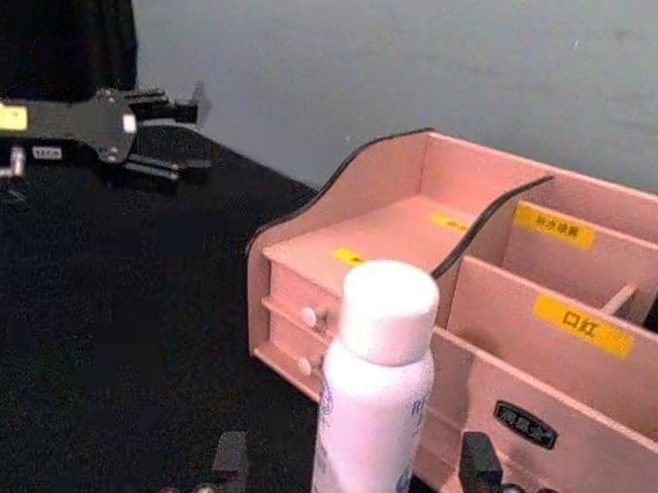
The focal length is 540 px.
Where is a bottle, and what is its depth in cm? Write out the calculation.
Pixel: (377, 370)
Opposite edges: (320, 405), (424, 414)
Span in pixels = √((424 - 320)² + (414 - 405)²) = 104 px
Real span ≈ 4.1 cm
Distance = focal length · real span / span in pixels = 540 · 4.1 / 104 = 21.3 cm
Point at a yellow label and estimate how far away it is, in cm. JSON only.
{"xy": [596, 332], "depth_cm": 26.7}
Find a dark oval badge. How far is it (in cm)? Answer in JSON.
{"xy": [517, 420], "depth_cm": 24.8}
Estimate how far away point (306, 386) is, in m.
0.351
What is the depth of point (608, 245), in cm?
30.8
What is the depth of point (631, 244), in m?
0.299
